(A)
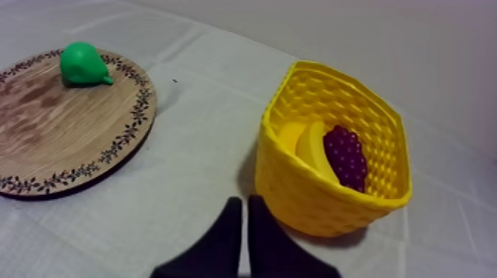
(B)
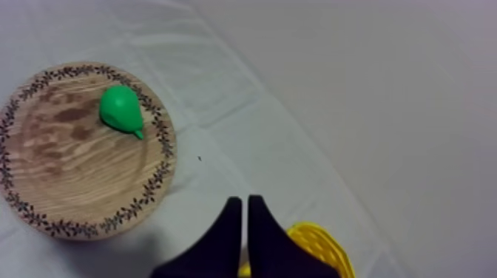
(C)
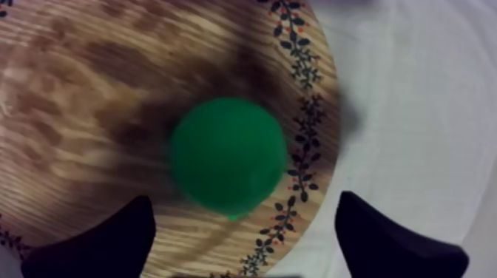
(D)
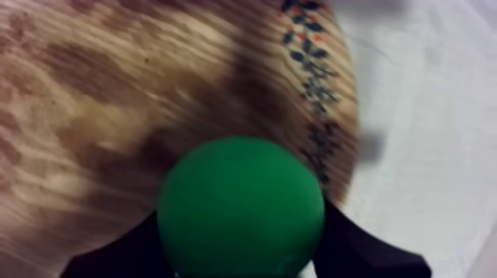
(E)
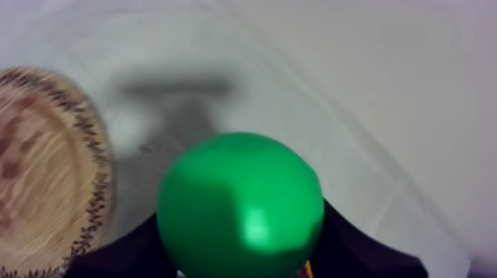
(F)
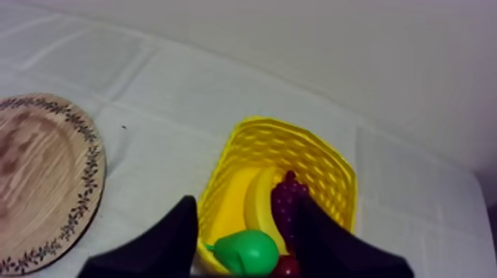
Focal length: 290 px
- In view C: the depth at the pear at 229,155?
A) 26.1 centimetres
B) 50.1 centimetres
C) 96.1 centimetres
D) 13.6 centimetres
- D
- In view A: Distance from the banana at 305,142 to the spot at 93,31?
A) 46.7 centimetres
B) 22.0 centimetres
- A
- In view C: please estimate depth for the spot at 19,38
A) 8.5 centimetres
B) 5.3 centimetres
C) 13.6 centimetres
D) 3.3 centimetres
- C
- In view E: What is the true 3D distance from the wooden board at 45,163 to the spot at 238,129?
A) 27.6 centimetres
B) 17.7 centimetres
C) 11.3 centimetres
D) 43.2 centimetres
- A
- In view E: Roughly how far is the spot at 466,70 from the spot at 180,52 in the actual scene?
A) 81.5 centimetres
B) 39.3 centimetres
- B
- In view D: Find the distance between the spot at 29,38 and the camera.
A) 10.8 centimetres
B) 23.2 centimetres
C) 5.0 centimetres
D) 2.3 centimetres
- A
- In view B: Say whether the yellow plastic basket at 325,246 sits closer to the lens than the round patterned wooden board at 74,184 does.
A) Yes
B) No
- B
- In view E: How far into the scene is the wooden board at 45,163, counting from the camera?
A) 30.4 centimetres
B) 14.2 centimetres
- A
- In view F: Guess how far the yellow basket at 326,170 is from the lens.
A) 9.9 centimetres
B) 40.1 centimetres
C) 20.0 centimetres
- B
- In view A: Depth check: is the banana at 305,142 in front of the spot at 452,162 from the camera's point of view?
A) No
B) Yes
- B
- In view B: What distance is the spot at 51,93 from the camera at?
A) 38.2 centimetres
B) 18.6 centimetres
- A
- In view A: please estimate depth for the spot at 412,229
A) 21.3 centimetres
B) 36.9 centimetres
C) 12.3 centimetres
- B
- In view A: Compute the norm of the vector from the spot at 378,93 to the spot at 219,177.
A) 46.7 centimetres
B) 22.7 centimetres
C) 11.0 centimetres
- A
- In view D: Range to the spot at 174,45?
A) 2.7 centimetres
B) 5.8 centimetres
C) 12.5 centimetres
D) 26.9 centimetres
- C
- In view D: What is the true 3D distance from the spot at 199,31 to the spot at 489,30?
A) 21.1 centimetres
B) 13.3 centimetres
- A
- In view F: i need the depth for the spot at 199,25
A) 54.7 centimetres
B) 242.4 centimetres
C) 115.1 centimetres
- A
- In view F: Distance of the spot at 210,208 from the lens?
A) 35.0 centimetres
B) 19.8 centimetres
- A
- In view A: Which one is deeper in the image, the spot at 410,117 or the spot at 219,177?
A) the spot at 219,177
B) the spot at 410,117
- B
